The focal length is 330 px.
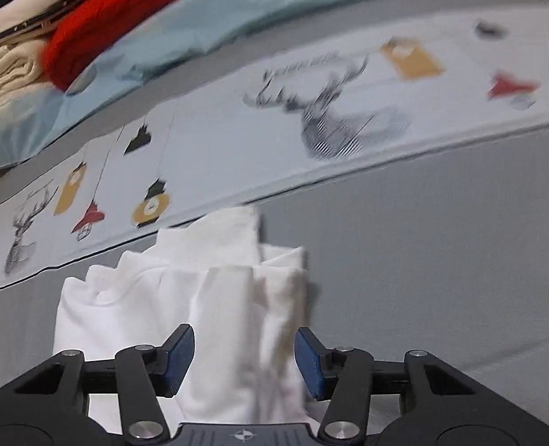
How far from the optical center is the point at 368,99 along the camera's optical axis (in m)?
0.35

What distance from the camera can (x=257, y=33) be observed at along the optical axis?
582 millimetres

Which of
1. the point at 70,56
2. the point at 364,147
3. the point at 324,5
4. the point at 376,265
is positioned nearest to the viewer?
the point at 376,265

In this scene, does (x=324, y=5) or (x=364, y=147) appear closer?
(x=364, y=147)

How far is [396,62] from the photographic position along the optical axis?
0.38 meters

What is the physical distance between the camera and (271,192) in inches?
12.90

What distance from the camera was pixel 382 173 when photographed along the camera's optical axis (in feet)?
0.95

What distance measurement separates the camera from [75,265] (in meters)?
0.39

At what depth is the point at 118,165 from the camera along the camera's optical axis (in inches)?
19.27

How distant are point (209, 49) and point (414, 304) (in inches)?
24.46

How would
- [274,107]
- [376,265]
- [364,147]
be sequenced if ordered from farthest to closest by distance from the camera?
[274,107]
[364,147]
[376,265]

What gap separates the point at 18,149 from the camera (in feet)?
2.54

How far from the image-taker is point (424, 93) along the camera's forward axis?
0.33 meters

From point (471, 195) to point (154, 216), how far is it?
1.097 ft

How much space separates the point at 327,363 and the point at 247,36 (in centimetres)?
65.4

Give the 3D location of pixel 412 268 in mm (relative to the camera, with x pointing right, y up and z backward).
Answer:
(103, -31, -232)

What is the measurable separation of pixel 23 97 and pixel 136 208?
0.71 meters

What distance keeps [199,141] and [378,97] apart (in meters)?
0.23

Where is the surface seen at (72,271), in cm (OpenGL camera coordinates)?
(-27.0, -6.0, -38.8)

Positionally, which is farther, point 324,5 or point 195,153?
point 324,5

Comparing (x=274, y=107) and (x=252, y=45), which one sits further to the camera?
(x=252, y=45)

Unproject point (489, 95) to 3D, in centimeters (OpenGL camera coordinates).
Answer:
(23.8, 14.6, -29.5)

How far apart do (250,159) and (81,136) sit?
1.680 feet
